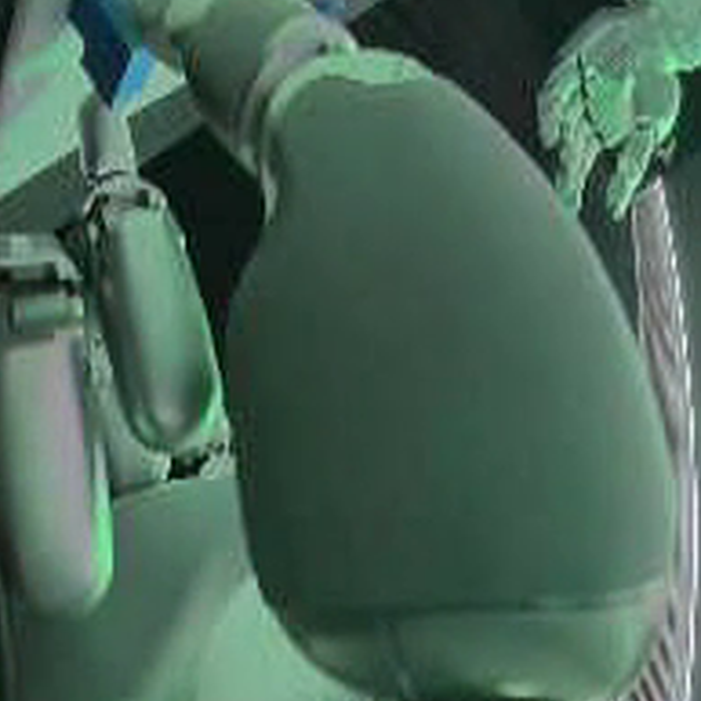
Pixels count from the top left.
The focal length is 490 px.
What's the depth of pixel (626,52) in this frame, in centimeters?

34.6 cm

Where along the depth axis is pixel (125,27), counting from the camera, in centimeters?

9.2 cm

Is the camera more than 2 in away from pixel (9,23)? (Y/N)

Y

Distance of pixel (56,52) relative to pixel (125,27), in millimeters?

36 mm

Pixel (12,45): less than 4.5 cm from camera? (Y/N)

N

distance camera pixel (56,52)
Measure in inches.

4.3 in

